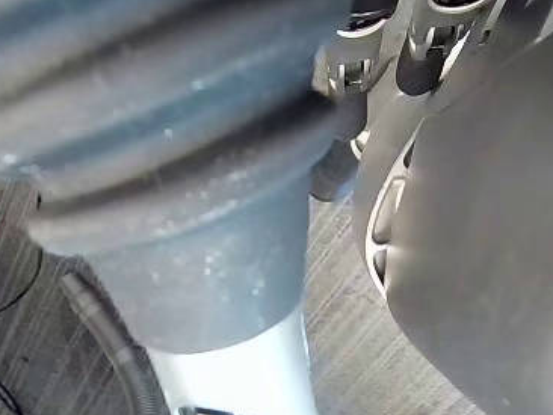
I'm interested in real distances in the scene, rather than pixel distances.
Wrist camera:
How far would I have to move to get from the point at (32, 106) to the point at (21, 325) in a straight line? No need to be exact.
approximately 845 mm

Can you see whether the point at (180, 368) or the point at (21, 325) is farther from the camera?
the point at (21, 325)

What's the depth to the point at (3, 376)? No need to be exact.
approximately 783 mm

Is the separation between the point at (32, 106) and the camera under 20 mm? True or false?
false

